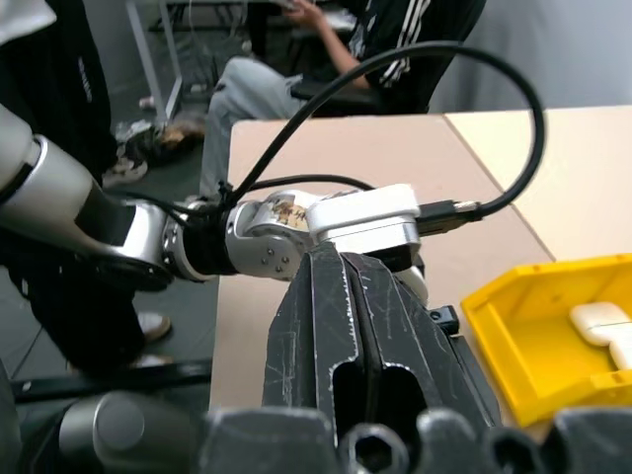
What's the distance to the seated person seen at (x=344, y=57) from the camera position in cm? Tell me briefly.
About 106 cm.

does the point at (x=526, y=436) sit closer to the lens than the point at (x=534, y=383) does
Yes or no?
Yes

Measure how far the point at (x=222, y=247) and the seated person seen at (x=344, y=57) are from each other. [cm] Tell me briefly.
About 93 cm.

